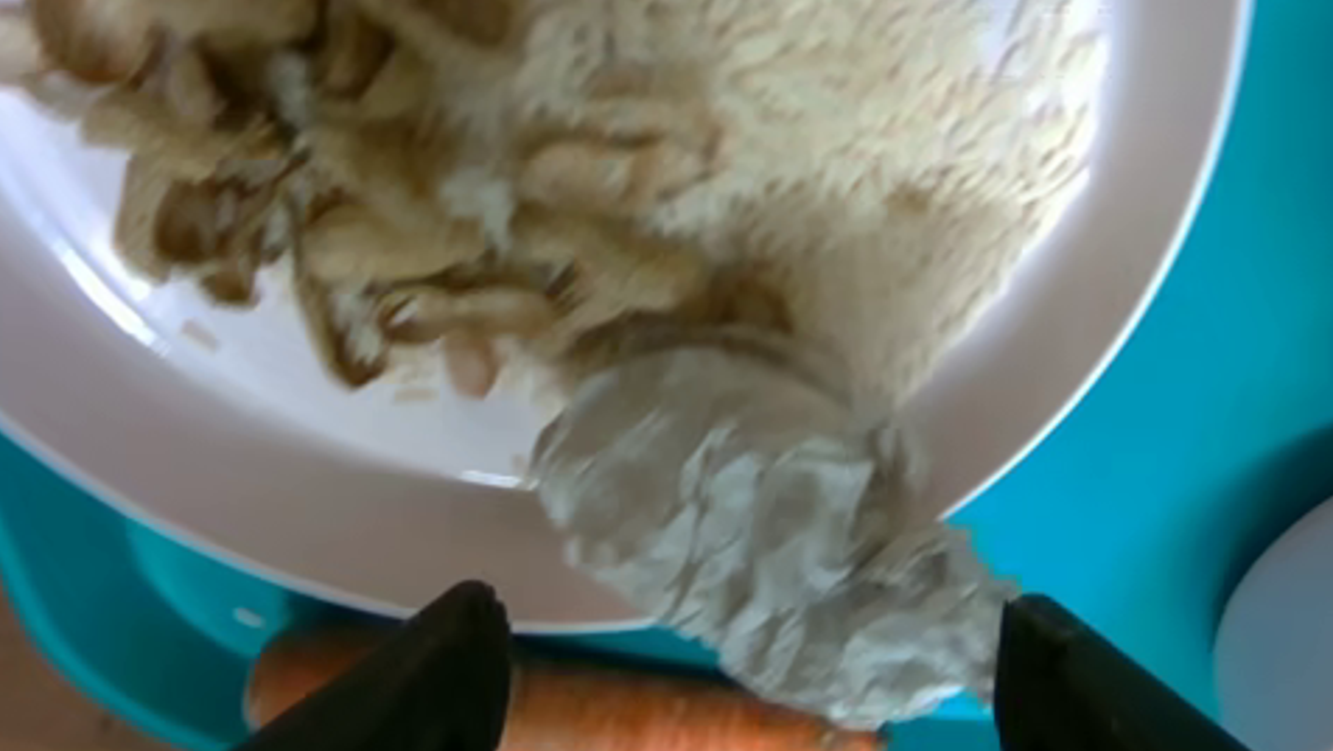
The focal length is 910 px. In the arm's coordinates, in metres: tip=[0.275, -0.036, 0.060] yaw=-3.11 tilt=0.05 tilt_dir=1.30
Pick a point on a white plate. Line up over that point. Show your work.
White plate: pixel (334, 486)
Where the gripper would land: (752, 480)
Gap right in the image ≈ -0.073 m
Gap up in the image ≈ -0.028 m
Image right, in the arm's axes = (cos(yaw), sin(yaw)) = (cos(-3.11), sin(-3.11)) = (-1.000, -0.032)
Image up, in the arm's axes = (-sin(yaw), cos(yaw)) = (0.032, -1.000)
Move = gap right * image right + gap up * image up = -0.073 * (-1.000, -0.032) + (-0.028) * (0.032, -1.000) = (0.072, 0.030) m
New position = tip + move = (0.275, -0.036) + (0.072, 0.030) = (0.347, -0.006) m
Length of the move = sqrt(0.072^2 + 0.030^2) = 0.078 m
Lined up already (within 0.02 m)? 0.078 >= 0.02, so no
